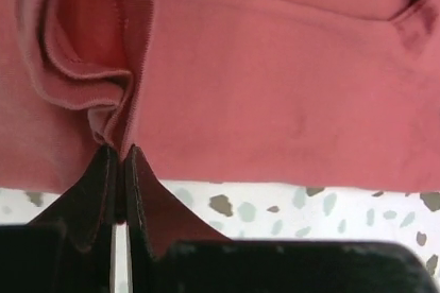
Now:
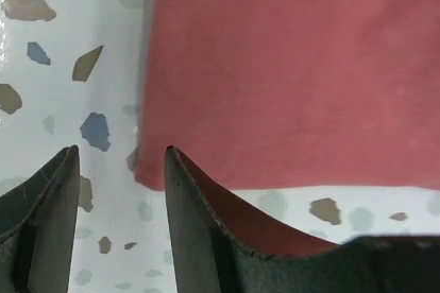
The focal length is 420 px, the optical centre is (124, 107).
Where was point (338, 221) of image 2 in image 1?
[230, 213]
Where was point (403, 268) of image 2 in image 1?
on the gripper
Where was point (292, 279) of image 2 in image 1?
on the gripper
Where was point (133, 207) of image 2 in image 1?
hidden
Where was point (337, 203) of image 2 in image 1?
[229, 198]
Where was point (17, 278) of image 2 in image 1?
on the gripper
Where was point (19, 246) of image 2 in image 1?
on the gripper
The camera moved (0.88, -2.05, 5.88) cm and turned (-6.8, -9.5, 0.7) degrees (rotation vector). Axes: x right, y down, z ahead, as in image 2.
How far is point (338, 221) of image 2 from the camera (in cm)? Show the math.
Same point in image 1: (230, 213)
Lens distortion: small
Corrected for the turn = (230, 213) rotated by (6.8, 9.5, -0.7) degrees = (306, 164)
Shift in y = 164 - 221 = -57 px
Pixels from centre = 164 - 107 = 57 px
Depth = (focal length * move down - pixels from centre * move ahead) / shift = (420 * (-2.05) - 57 * 5.88) / (-57) = (-861 - 335.16) / (-57) = -1196.16 / (-57) = 21.0 cm
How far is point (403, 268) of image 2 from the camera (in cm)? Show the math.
Same point in image 1: it moves with the camera, so can't triangulate
Estimated depth ≈ 3.2 cm
